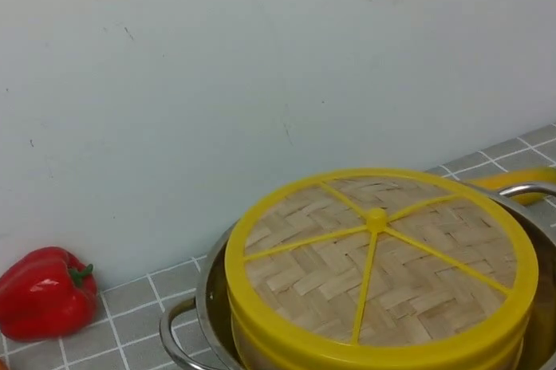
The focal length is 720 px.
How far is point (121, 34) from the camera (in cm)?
56.4
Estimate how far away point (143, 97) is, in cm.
60.0
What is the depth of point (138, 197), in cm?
65.3
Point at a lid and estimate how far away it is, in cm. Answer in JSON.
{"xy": [396, 234], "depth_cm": 50.3}
